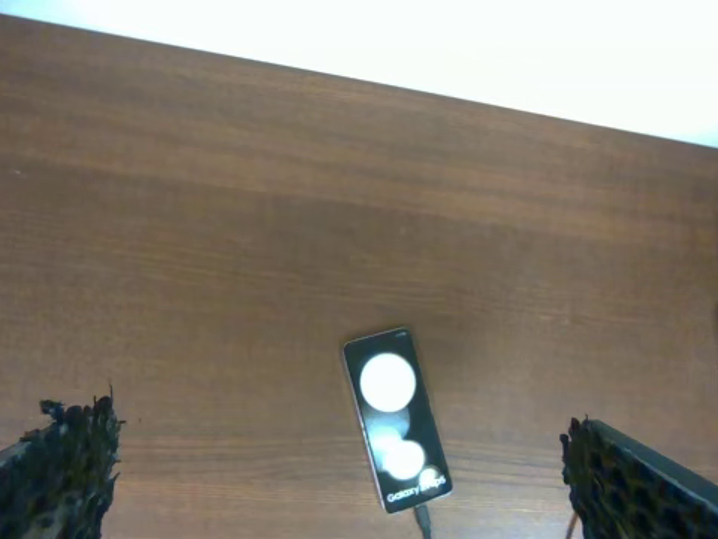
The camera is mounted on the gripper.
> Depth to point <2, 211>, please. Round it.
approximately 44 centimeters
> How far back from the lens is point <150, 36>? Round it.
approximately 50 centimeters
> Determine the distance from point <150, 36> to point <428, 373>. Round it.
approximately 45 centimeters
